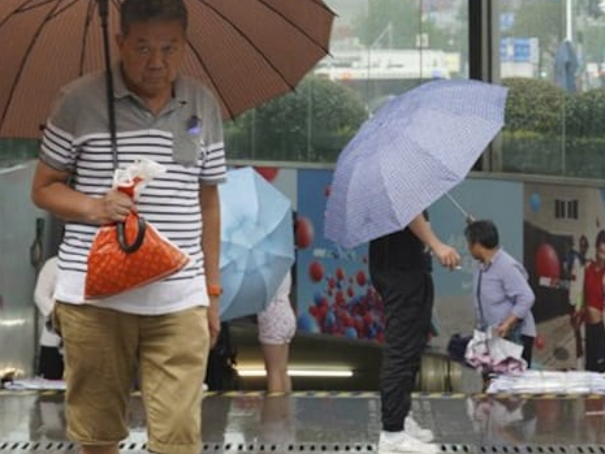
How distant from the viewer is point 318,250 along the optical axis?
67.3 feet

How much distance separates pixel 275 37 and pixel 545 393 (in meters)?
4.70

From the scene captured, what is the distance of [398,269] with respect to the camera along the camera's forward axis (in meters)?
9.08

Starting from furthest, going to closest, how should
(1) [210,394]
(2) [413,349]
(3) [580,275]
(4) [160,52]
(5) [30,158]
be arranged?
(5) [30,158]
(3) [580,275]
(1) [210,394]
(2) [413,349]
(4) [160,52]

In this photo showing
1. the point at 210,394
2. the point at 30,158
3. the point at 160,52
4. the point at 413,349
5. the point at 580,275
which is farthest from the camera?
the point at 30,158

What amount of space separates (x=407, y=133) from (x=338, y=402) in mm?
2048

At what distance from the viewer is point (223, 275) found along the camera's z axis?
1266 cm

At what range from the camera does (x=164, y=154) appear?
20.2 feet

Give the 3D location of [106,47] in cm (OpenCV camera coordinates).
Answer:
(-58, -53, 619)

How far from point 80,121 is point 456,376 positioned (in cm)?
1364

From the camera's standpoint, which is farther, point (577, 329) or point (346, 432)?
point (577, 329)

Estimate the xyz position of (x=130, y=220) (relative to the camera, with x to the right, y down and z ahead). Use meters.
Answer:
(-0.49, -0.02, 5.97)

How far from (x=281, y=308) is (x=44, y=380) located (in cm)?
169

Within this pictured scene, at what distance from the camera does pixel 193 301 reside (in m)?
6.13

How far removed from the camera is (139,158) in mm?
6122

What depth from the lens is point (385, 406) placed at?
29.6 feet

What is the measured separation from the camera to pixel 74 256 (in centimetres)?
617

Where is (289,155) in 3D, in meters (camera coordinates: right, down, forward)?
(-0.14, -0.76, 22.26)

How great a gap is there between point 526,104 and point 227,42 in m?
12.5

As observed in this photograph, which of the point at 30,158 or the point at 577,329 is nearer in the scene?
the point at 577,329

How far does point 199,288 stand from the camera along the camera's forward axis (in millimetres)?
6157

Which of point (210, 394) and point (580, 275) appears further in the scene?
point (580, 275)

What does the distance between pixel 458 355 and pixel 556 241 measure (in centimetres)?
318
